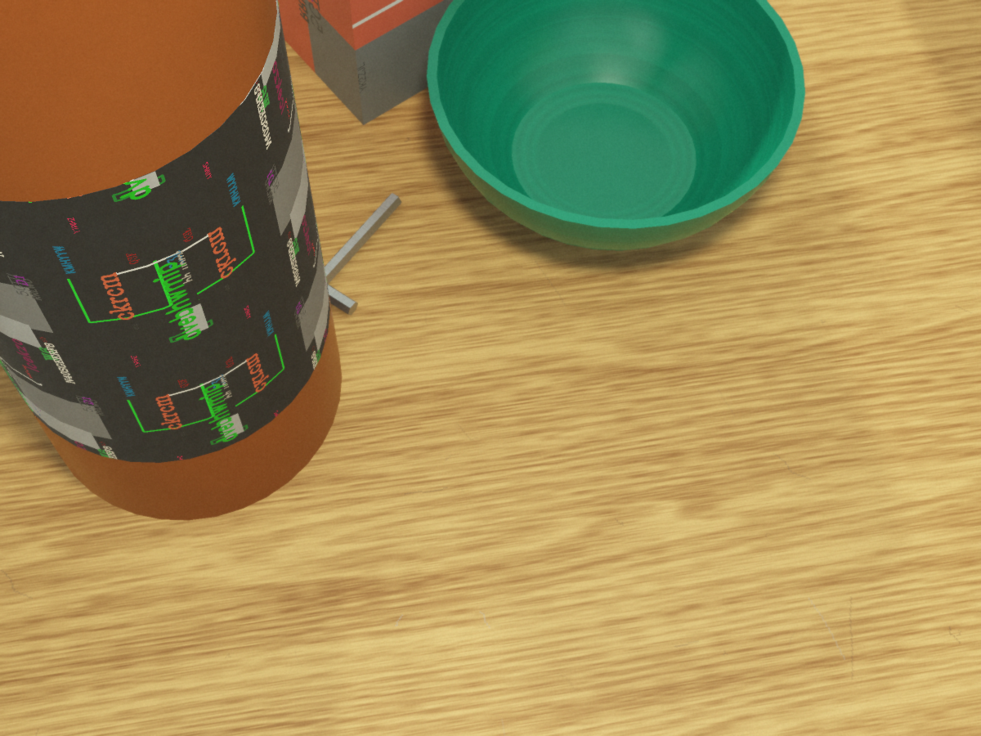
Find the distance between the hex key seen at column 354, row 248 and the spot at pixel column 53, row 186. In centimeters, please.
18.3 centimetres
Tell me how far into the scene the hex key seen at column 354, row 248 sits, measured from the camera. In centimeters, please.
41.9 centimetres
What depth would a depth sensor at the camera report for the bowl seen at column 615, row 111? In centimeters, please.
44.6 centimetres
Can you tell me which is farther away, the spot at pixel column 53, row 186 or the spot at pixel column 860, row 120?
The spot at pixel column 860, row 120
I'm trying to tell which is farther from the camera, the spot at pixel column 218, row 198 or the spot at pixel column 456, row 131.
The spot at pixel column 456, row 131
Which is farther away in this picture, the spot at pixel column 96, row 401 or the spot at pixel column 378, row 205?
The spot at pixel column 378, row 205
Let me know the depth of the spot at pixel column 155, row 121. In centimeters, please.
23.6 centimetres
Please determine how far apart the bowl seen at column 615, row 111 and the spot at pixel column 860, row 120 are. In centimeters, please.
8.4 centimetres
